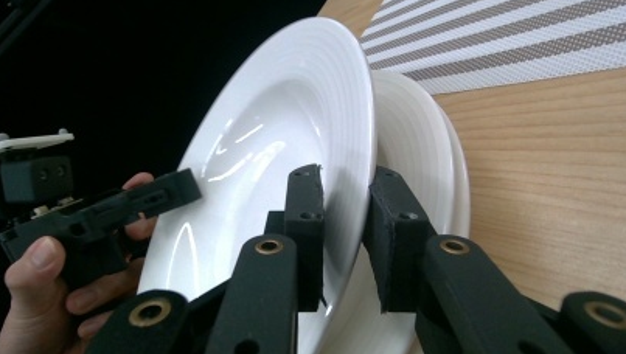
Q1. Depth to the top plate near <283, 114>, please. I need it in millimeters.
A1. 206 mm

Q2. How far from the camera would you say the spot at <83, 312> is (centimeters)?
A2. 22.5 cm

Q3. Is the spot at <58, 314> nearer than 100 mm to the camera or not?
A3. no

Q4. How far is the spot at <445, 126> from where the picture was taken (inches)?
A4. 4.9 in

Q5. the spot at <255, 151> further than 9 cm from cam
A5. yes

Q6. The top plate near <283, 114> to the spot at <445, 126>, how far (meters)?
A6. 0.107 m

